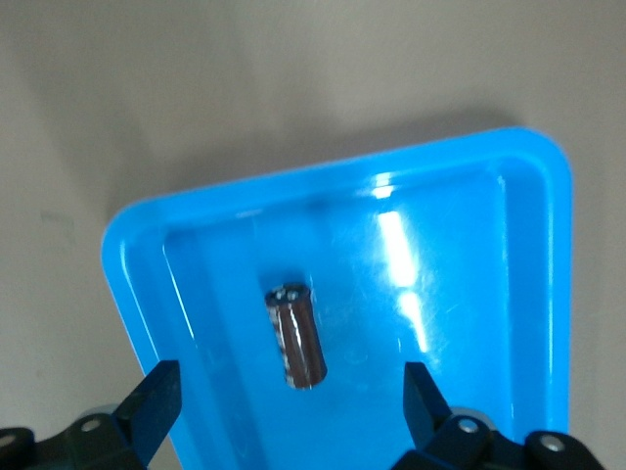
For the brown cylindrical capacitor at (288, 303), the width is 0.9 inches.
Physically, the brown cylindrical capacitor at (288, 303) is about 2.6 inches in length.
Judging by eye, the brown cylindrical capacitor at (288, 303) is 8.9 inches from the camera.
